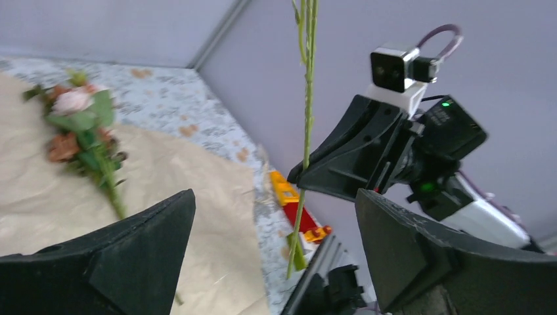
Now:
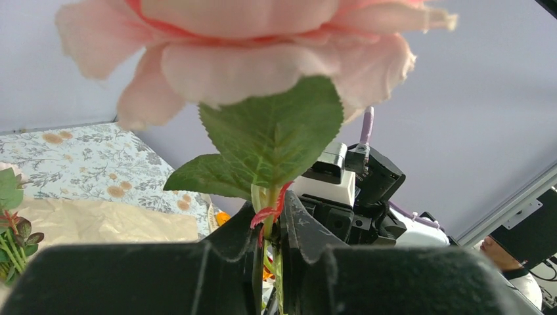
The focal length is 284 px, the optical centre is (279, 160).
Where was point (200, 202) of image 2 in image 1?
[256, 157]
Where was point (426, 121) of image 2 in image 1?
[518, 108]
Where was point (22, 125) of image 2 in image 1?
[115, 57]
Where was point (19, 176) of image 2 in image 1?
[112, 99]
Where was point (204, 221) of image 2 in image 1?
[259, 176]
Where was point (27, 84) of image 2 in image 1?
[125, 17]
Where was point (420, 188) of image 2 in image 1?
[492, 182]
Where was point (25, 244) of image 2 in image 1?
[113, 159]
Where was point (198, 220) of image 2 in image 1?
[253, 174]
